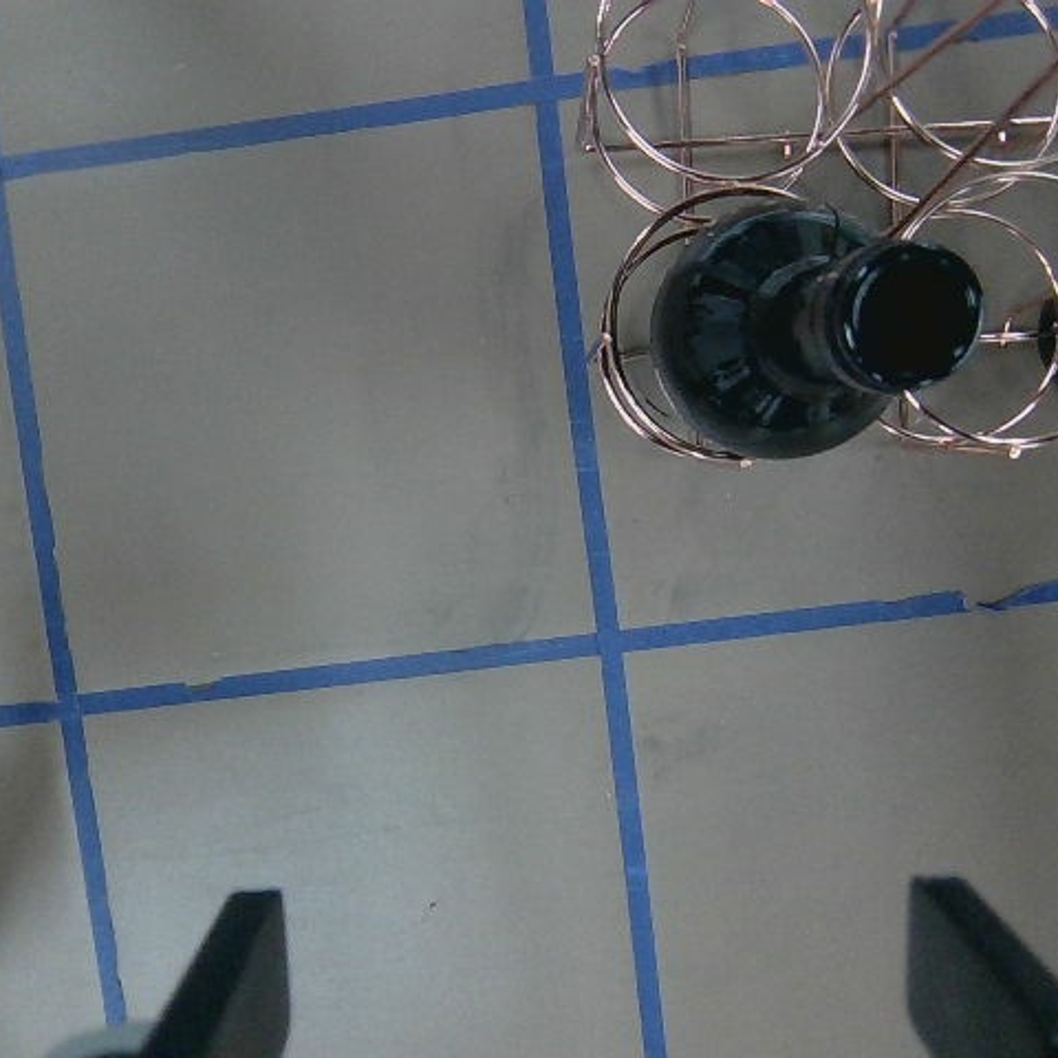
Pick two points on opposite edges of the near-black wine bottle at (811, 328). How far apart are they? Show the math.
Actual size ≈ 6.7 cm
Opposite edges: (767, 457), (850, 219)
Size in the image = sqrt((850 - 767)^2 + (457 - 219)^2) = 252 px
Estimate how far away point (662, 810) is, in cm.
45.2
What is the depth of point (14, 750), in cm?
46.2
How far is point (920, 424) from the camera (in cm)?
43.4
